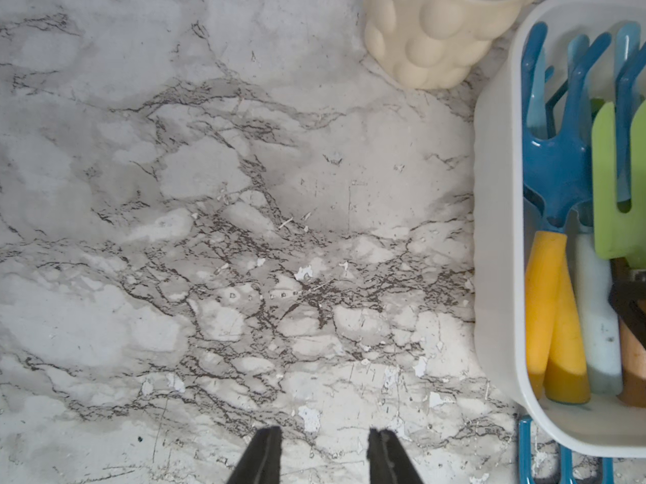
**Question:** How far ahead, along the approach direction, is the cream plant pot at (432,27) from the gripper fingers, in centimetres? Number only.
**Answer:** 16.2

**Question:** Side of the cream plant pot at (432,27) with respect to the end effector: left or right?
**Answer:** right

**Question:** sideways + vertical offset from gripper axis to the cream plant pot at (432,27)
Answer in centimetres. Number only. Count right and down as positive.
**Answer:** 6.1, -10.7

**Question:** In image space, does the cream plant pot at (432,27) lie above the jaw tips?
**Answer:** yes

